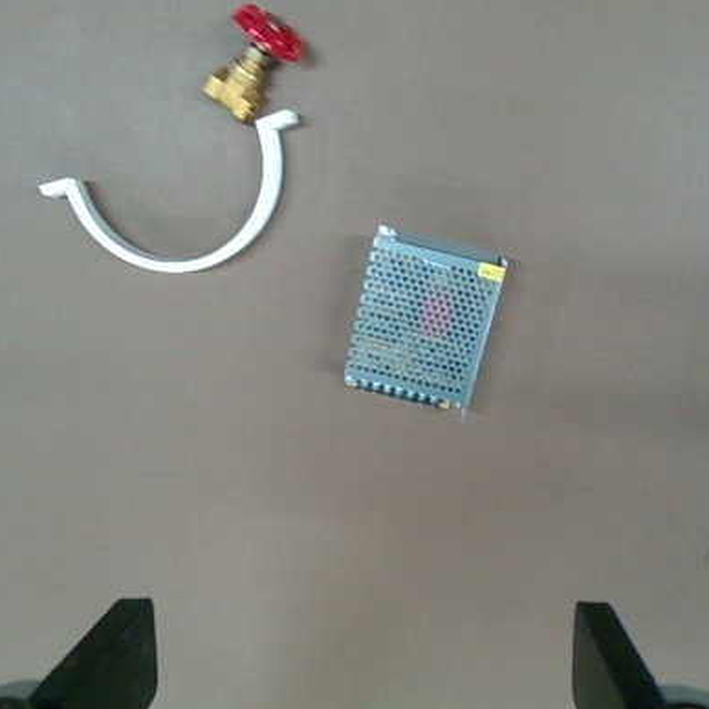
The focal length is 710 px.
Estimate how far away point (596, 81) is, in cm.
52.5
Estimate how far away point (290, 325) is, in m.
0.576
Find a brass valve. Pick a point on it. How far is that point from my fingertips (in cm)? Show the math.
Where the fingertips would meet: pixel (364, 641), depth ≈ 16.4 cm
Brass valve: pixel (239, 85), depth ≈ 50.7 cm
Forward = object depth - fingertip depth = 50.7 - 16.4 = 34.3 cm
Right of the fingertips ≈ -11.1 cm
Down from the fingertips ≈ -26.8 cm
Distance = √(forward² + right² + down²) = √(34.3² + (-11.1)² + (-26.8)²) = 44.9 cm
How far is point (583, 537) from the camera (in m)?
0.623
